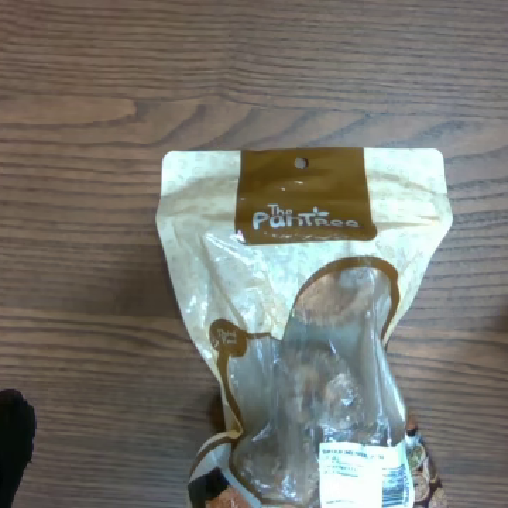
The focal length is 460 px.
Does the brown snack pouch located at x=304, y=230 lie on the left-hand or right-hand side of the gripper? To bring the tool in line with the brown snack pouch located at x=304, y=230, nudge it right.
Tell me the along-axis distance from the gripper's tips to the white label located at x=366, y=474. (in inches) Along where the gripper points, the separation between its tips and the white label located at x=366, y=474 is 3.4 inches.
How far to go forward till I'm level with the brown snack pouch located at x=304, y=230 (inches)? The forward distance from the fingertips along the tool axis to the brown snack pouch located at x=304, y=230 is 5.4 inches.
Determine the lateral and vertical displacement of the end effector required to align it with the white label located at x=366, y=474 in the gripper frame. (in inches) Aligning the claw with the white label located at x=366, y=474 in the end effector's frame takes 1.8 inches to the right and 5.0 inches down.
